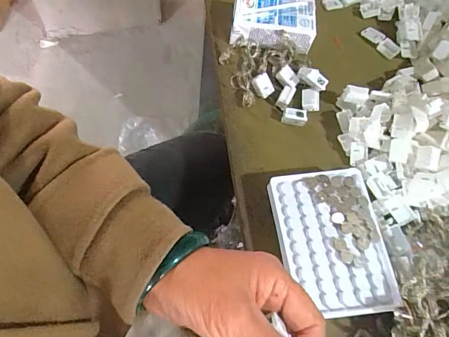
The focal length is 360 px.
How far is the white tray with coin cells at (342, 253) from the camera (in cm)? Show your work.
Opposite edges: (312, 172), (353, 316)
Real size ≈ 14.2 cm
Size in the image = sqrt((353 - 312)^2 + (316 - 172)^2) = 150 px
Distance = focal length * real size / size in the image = 360 * 14.2 / 150 = 34.1 cm
